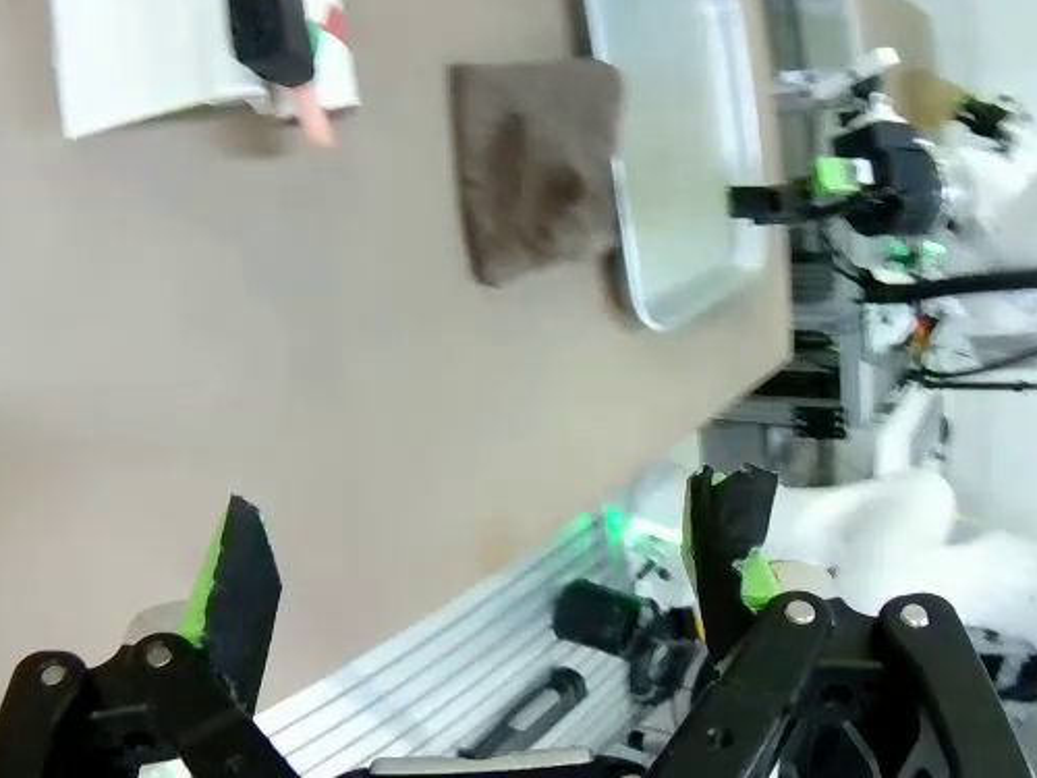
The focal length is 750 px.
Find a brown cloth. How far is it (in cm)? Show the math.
Location: (538, 123)
Edges: (534, 63), (549, 262)
Apparent span = sqrt((549 - 534)^2 + (262 - 63)^2) = 200 px
Physical span ≈ 15.3 cm
Depth = focal length * physical span / apparent span = 750 * 15.3 / 200 = 57.4 cm
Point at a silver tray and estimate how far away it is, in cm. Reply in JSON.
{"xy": [666, 21], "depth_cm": 72.1}
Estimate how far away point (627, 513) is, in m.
0.934
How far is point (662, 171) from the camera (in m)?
0.718
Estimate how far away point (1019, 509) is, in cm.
309.7
